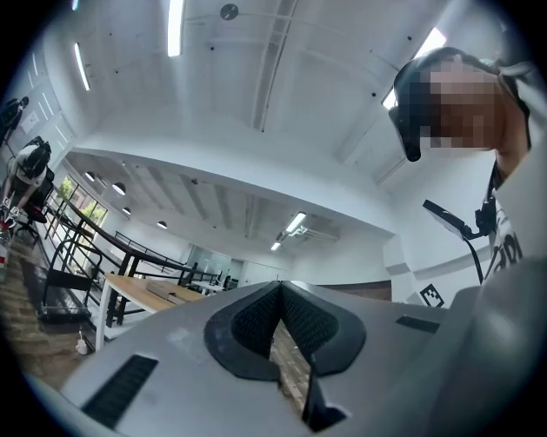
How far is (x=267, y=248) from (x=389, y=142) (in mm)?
6115

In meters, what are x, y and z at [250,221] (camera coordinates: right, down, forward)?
(-0.955, 0.142, 5.299)

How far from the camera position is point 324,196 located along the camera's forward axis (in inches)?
66.61

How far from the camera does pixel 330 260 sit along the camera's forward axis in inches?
152.52

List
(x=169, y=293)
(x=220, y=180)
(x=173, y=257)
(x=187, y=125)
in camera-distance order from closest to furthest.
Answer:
(x=169, y=293), (x=220, y=180), (x=187, y=125), (x=173, y=257)

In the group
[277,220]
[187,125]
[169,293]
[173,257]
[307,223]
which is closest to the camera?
[169,293]

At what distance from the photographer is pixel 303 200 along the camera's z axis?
5.192ft

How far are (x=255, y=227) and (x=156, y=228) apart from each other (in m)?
5.853

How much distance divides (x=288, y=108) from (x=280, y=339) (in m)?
4.421

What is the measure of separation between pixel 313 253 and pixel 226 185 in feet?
14.778

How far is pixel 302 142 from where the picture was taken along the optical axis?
84.66 inches

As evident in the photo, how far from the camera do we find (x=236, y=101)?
1.807 metres

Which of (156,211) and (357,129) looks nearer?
(357,129)

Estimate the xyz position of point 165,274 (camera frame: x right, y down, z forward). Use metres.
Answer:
(-5.438, 2.803, 5.298)

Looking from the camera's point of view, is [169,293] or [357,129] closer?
[169,293]

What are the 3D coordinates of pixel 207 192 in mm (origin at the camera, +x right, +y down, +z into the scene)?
(-2488, -978, 4620)

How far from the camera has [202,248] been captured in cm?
624.5

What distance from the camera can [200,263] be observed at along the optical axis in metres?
5.932

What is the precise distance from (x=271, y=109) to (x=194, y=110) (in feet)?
5.612

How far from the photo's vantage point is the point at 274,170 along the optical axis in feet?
5.603

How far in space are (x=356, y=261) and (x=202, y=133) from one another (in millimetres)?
4147

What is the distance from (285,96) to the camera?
1572 mm
